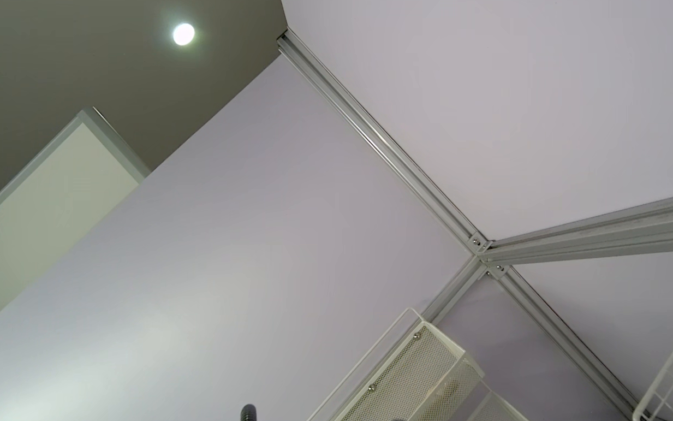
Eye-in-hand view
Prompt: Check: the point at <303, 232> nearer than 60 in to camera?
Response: Yes.

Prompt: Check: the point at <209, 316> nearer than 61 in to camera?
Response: Yes.

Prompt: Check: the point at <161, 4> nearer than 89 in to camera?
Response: Yes.

